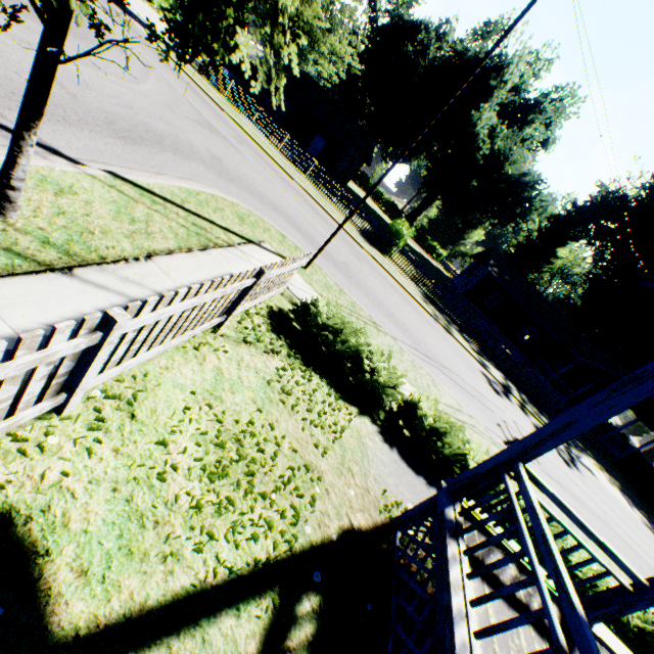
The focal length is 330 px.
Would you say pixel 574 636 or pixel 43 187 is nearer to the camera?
pixel 574 636

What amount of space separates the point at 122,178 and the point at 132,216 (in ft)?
4.03

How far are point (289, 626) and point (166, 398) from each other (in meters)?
2.56

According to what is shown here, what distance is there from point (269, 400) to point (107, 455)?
223 centimetres

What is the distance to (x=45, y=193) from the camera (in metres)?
4.51

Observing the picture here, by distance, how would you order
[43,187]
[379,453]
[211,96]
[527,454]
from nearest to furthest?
[527,454] < [43,187] < [379,453] < [211,96]

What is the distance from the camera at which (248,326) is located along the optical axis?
5762 millimetres

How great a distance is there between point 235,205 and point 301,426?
22.6ft

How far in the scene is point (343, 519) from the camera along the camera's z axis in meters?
4.29

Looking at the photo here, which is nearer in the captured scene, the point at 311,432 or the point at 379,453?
the point at 311,432

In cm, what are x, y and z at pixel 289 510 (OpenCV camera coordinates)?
(-44, 215, 384)

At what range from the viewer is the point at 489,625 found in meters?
2.84

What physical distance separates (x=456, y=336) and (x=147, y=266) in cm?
1792

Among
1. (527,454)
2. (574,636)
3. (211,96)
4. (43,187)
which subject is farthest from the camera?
(211,96)

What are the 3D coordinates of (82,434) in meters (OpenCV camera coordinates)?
(-2.19, 0.97, 2.93)

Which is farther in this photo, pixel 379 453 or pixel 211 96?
pixel 211 96

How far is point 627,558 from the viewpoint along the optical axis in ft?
40.3

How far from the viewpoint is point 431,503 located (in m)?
4.53

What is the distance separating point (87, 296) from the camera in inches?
151

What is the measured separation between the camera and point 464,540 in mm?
3811

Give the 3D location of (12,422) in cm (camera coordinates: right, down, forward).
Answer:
(-231, 70, 241)

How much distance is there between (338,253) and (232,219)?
252 inches

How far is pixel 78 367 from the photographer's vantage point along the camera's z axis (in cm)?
264
